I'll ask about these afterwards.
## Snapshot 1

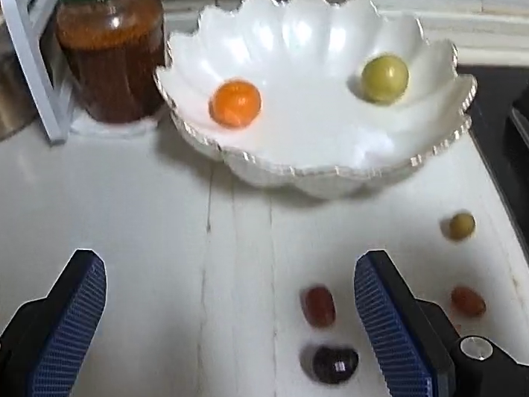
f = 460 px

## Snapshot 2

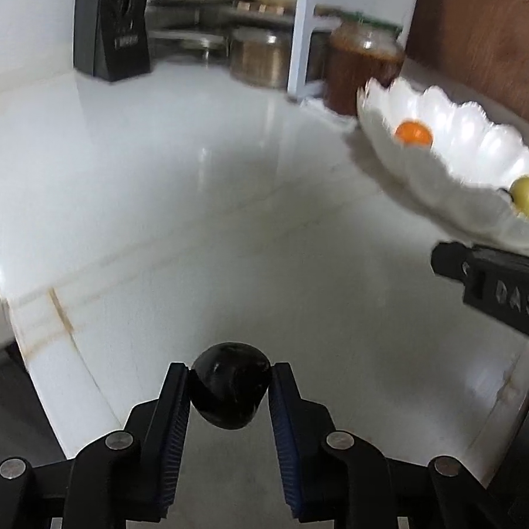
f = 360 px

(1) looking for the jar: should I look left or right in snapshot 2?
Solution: right
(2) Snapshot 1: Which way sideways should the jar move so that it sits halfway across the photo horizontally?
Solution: right
